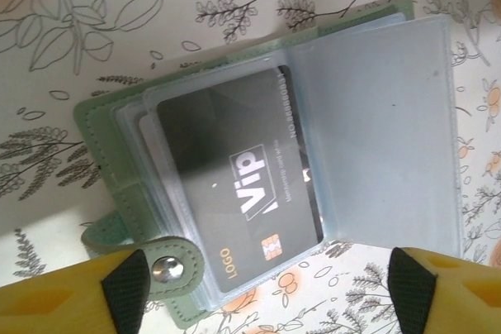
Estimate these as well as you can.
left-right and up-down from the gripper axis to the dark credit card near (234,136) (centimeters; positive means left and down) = (1.3, -2.0)
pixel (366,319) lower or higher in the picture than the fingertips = lower
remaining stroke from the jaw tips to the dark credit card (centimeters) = 4.7
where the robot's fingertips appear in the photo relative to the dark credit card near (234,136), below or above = below
